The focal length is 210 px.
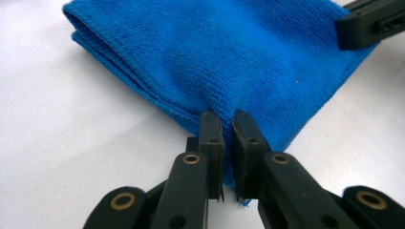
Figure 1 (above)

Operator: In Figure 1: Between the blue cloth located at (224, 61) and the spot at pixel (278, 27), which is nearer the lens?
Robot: blue cloth located at (224, 61)
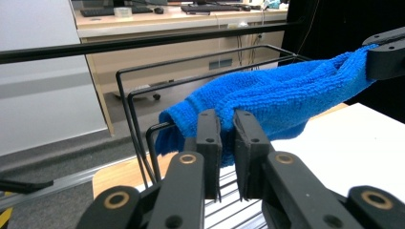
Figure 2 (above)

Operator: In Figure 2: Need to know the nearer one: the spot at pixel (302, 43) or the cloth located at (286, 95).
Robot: cloth located at (286, 95)
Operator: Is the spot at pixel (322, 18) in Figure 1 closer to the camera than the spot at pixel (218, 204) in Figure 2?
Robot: yes
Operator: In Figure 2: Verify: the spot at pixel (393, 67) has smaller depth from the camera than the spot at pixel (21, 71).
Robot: yes
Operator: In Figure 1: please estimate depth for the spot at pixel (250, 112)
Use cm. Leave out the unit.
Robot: 10.4
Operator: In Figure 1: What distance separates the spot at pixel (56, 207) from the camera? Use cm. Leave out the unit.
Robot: 9.8
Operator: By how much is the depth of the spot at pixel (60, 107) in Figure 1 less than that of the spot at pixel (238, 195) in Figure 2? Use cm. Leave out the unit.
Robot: 27.1
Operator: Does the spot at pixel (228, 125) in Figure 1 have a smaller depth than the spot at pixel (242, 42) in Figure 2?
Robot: yes
